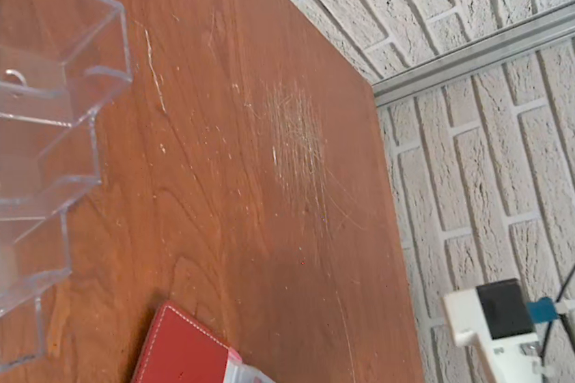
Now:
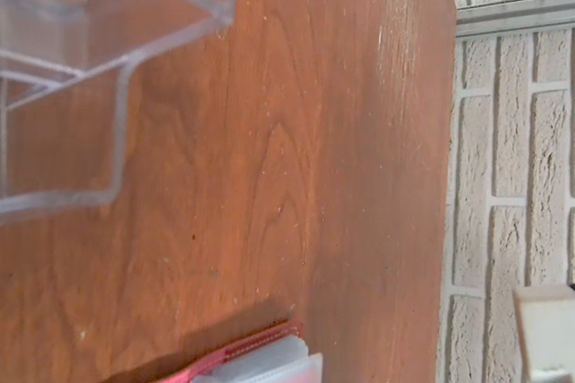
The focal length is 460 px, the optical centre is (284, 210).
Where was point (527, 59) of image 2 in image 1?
[441, 110]
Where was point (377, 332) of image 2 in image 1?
[329, 381]
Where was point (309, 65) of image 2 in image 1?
[202, 208]
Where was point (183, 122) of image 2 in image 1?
[101, 286]
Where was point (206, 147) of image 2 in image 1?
[121, 294]
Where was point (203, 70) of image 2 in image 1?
[110, 250]
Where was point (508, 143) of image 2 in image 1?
[445, 182]
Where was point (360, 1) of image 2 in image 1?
[245, 140]
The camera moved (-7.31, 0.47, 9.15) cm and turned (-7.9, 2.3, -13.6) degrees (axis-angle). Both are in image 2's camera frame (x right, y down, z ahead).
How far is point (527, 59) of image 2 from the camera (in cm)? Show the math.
Same point in image 1: (441, 110)
Lens distortion: small, but non-square pixels can throw off triangulation
Estimated depth ≈ 65.2 cm
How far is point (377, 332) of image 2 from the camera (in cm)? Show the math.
Same point in image 1: (329, 381)
Lens distortion: small, but non-square pixels can throw off triangulation
Estimated depth ≈ 34.0 cm
